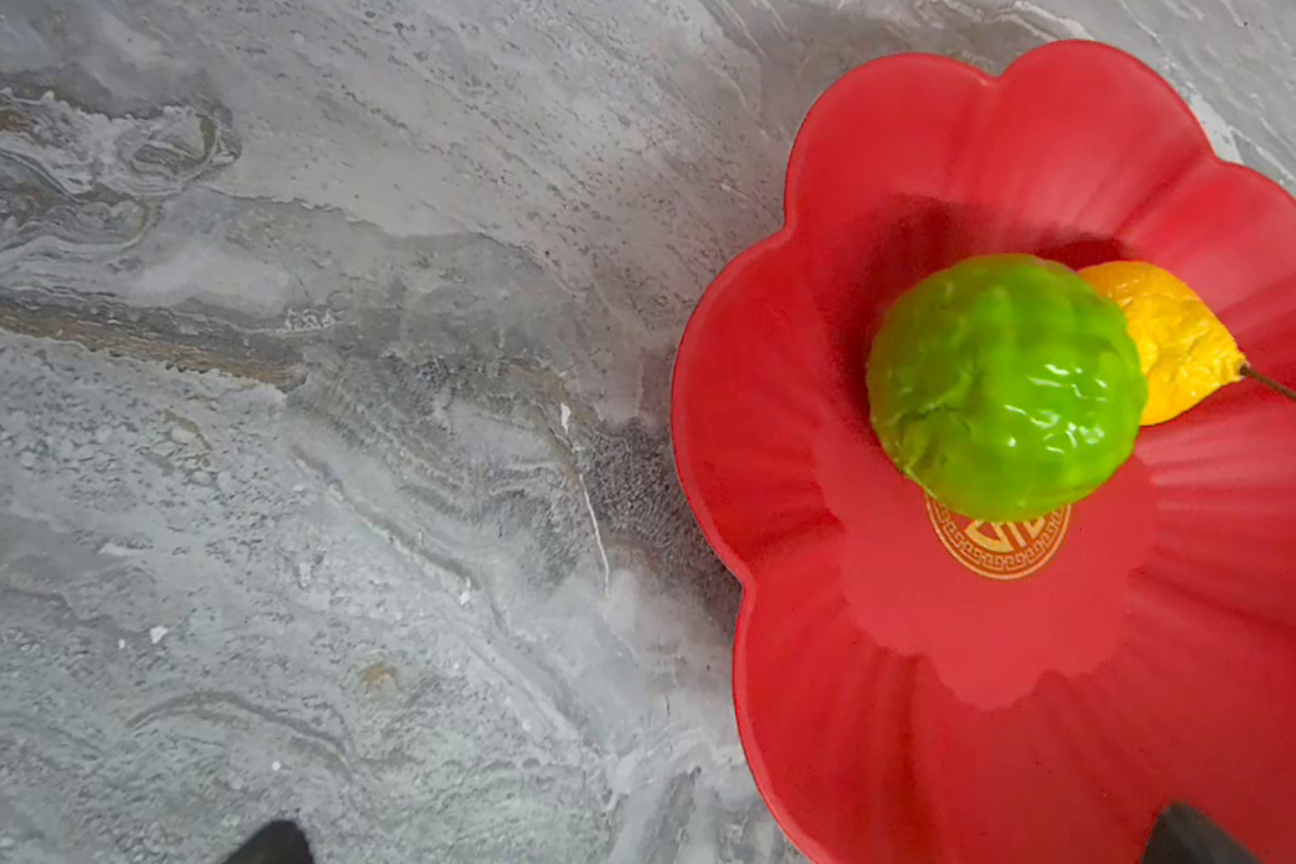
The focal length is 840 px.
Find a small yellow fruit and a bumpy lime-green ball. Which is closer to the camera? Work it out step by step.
Small yellow fruit: pixel (1173, 333), depth ≈ 25.7 cm
Bumpy lime-green ball: pixel (1004, 386), depth ≈ 21.8 cm
Comparison: 21.8 < 25.7
Answer: bumpy lime-green ball
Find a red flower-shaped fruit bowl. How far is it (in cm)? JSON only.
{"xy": [1045, 842], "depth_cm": 24.6}
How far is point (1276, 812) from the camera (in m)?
0.255
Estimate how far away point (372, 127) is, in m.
0.242
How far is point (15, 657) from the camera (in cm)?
19.6
